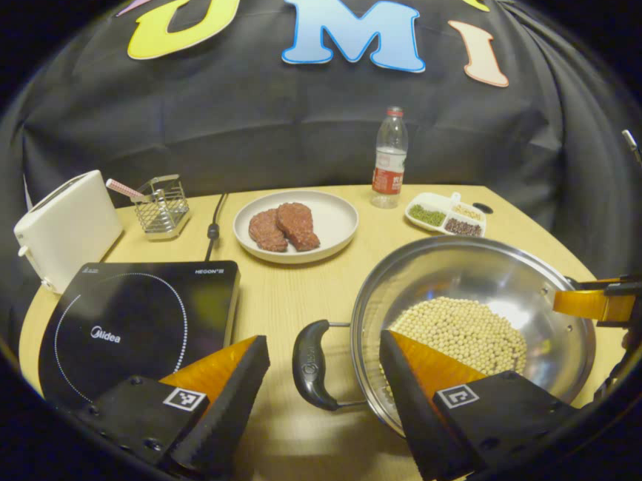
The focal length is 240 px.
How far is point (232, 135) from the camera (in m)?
0.474
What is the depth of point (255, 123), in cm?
46.6
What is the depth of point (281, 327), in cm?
25.2
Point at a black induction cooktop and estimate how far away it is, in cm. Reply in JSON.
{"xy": [143, 315], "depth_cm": 18.7}
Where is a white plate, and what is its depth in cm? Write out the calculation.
Location: (334, 212)
Edges: (233, 227), (356, 227)
Apparent size = 356 − 233 = 123 px
Actual size ≈ 21.8 cm
Distance from the camera = focal length × actual size ÷ apparent size = 240 × 21.8 ÷ 123 = 42.5 cm
